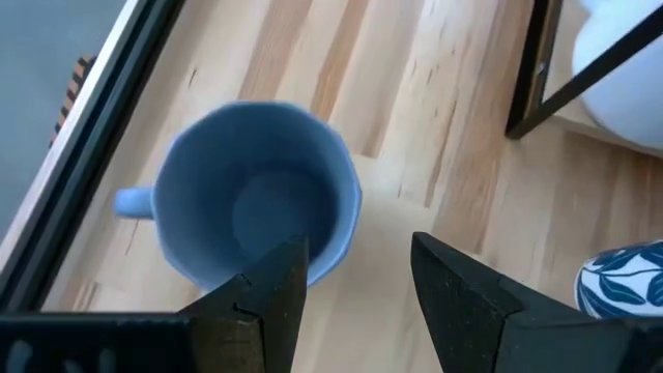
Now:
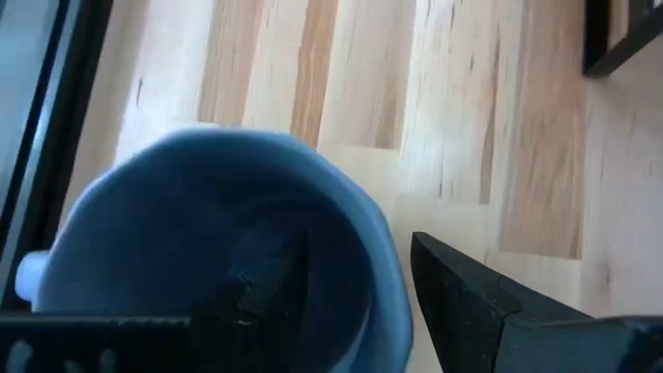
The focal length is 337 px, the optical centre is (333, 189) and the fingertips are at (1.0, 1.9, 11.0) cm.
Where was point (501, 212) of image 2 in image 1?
[436, 215]
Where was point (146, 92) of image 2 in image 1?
[198, 78]
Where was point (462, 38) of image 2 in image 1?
[432, 95]
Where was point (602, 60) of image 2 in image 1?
[515, 128]
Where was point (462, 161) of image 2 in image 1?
[417, 177]
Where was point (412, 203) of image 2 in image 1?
[379, 197]
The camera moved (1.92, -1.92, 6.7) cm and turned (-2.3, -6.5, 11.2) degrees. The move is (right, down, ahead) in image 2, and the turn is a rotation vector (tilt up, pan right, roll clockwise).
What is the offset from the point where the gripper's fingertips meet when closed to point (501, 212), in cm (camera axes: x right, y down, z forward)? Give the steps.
Match in image 1: (436, 215)
Lens distortion: small
With the camera's turn undone = (436, 215) rotated by (2.3, 6.5, -11.2) degrees = (481, 177)
Disparity in y = 177 - 212 = -35 px
Pixels from centre = 177 - 189 = -12 px
Depth = (focal length * move down - pixels from centre * move ahead) / disparity = (337 * (-1.92) - (-12) * 6.7) / (-35) = (-647.04 - (-80.4)) / (-35) = -566.64 / (-35) = 16.2 cm
Right of the camera = (x - centre x) * depth / focal length = (501 - 333) * 16.2 / 337 = 8.1 cm
Down from the camera = (y - centre y) * depth / focal length = (212 - 189) * 16.2 / 337 = 1.1 cm
Offset = (right, down, depth) - fingertips = (8.1, 1.1, 16.2) - (1.0, 1.9, 11.0) = (7.1, -0.8, 5.2) cm
Between the fingers? no
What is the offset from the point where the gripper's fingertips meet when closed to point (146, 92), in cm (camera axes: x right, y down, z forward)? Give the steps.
Match in image 1: (198, 78)
Lens distortion: small
With the camera's turn undone = (198, 78) rotated by (2.3, 6.5, -11.2) degrees = (220, 92)
Disparity in x = 220 - 146 = 74 px
Pixels from centre = 220 - 333 = -113 px
Depth = (focal length * move right - pixels from centre * move ahead) / disparity = (337 * 1.92 - (-113) * 6.7) / 74 = (647.04 - (-757.1)) / 74 = 1404.14 / 74 = 19.0 cm
Right of the camera = (x - centre x) * depth / focal length = (146 - 333) * 19.0 / 337 = -10.5 cm
Down from the camera = (y - centre y) * depth / focal length = (92 - 189) * 19.0 / 337 = -5.5 cm
Offset = (right, down, depth) - fingertips = (-10.5, -5.5, 19.0) - (1.0, 1.9, 11.0) = (-11.5, -7.4, 8.0) cm
Between the fingers? no
